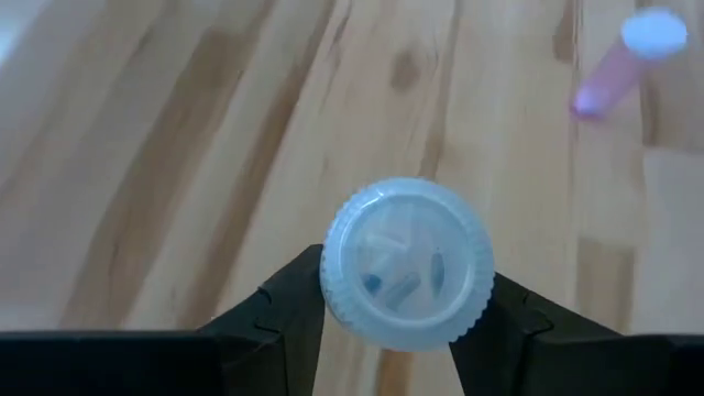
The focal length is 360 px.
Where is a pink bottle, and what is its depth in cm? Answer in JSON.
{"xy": [651, 40], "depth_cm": 17.4}
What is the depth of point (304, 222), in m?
0.20
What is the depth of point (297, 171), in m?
0.22
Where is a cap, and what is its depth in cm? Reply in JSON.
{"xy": [407, 265], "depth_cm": 7.7}
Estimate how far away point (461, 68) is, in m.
0.24
